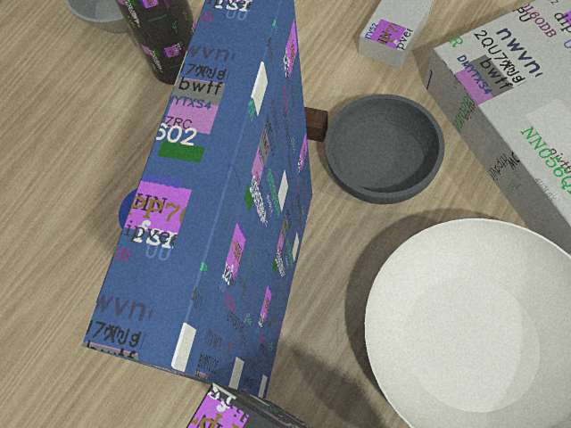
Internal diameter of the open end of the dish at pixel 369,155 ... 8.4 cm
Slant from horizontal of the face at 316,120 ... 0 deg
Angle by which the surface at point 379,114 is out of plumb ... 22 deg
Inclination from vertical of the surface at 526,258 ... 33 deg
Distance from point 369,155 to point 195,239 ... 28.6 cm
